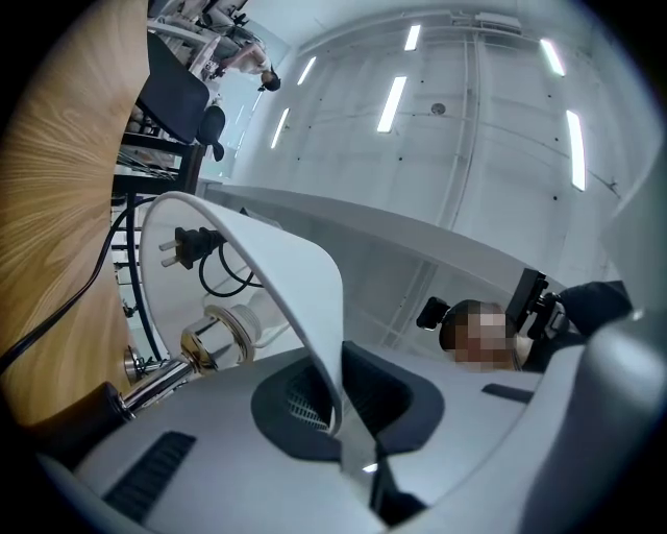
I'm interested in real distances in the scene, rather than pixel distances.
[request] How far is point x=424, y=174 from point x=347, y=274?
[reply] Approx. 2.24 m.
[request] Please report how much more distance separates the camera from point x=265, y=170 than from point x=444, y=223.
[reply] Approx. 2.53 m.
[request] Which is the far one, point x=424, y=174 or point x=310, y=126?
[reply] Point x=310, y=126.
